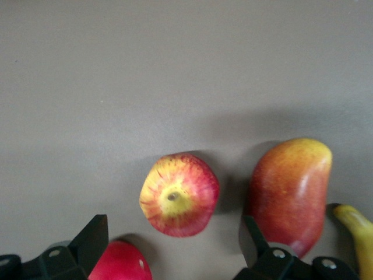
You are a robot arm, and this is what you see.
What does the arm have to do, in the gripper's frame, to bring its fingertips to the mango-like fruit at [290, 193]? Reply in plain English.
Answer:
The fingertips need to go 9 cm right, 2 cm up and 1 cm forward.
